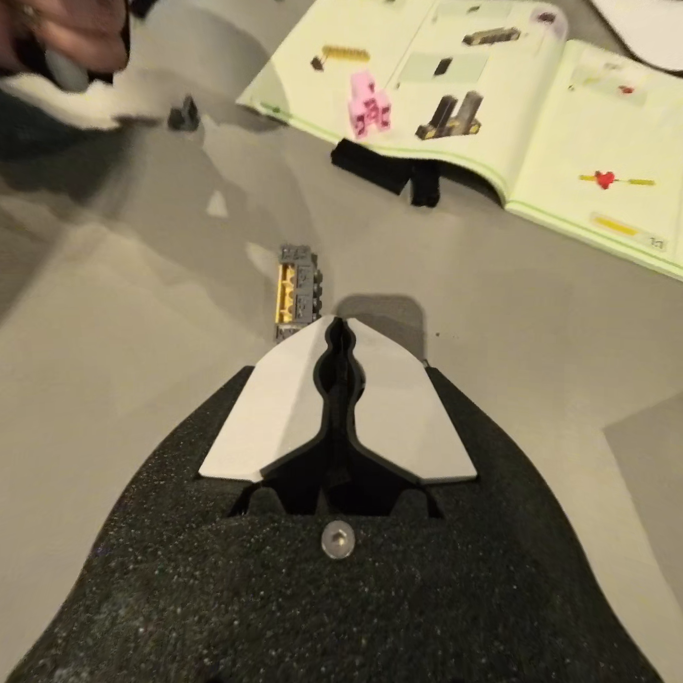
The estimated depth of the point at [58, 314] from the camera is 14.7 cm.
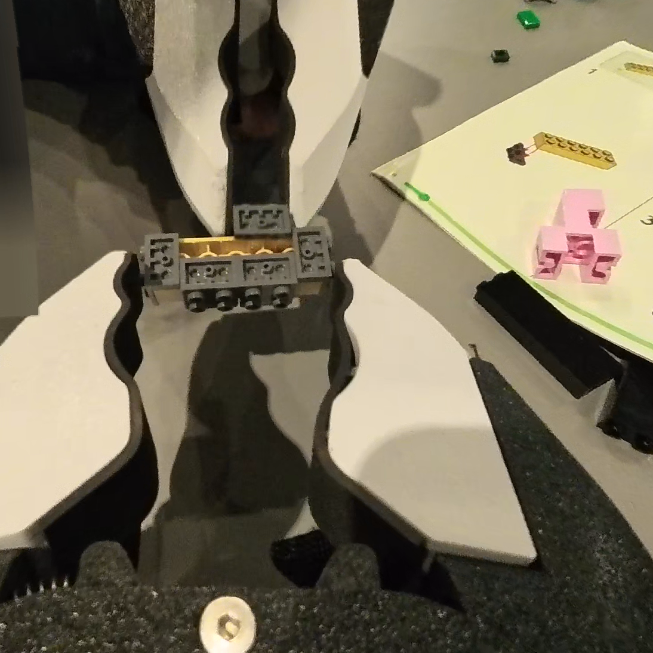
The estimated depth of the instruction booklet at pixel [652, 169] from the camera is 24.3 cm.
